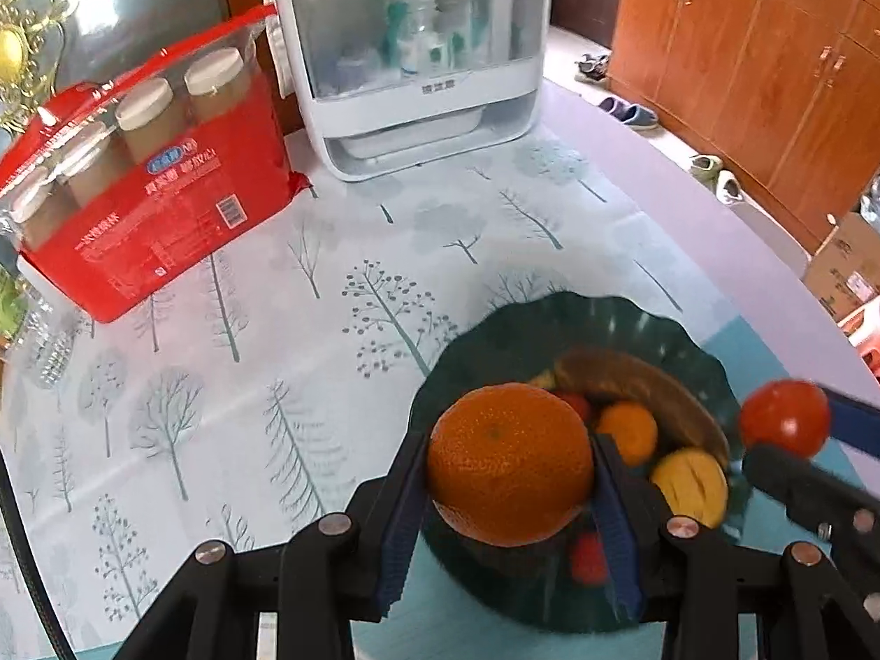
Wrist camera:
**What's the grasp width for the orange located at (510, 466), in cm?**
4.3

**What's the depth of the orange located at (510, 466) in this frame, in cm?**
9.9

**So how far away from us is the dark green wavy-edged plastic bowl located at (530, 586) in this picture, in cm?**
22.6

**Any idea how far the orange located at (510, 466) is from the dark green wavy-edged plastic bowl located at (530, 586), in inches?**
6.9

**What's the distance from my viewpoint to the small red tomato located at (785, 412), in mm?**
116

